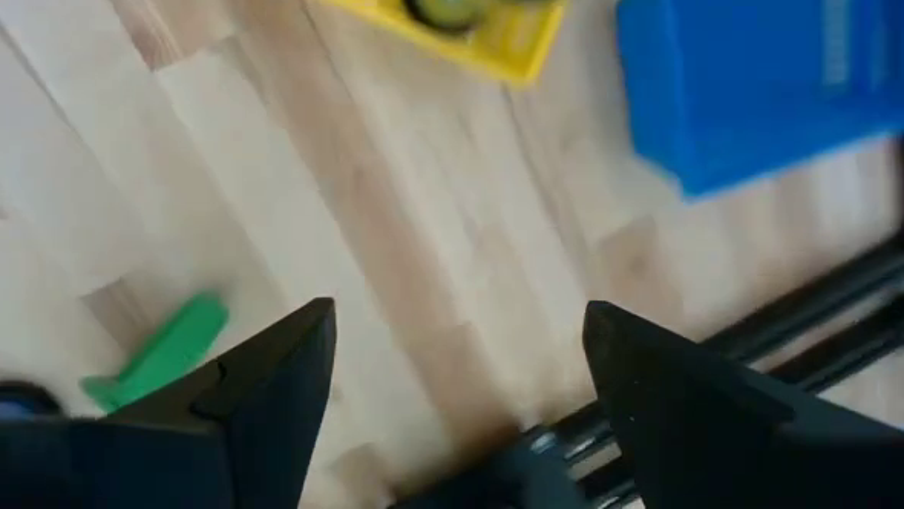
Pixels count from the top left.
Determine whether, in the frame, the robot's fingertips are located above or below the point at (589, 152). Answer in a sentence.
In the frame, the robot's fingertips are below the point at (589, 152).
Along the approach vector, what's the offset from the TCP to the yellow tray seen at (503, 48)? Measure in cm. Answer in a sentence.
The along-axis distance from the fingertips to the yellow tray works out to 16.2 centimeters.
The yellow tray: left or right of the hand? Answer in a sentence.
In this image, the yellow tray sits on the gripper's right.
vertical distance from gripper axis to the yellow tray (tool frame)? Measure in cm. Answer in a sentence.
Measured in the wrist cam image, the yellow tray's vertical distance from the end effector's aim line is 5.7 centimeters up.
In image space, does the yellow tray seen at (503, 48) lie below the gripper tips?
No.
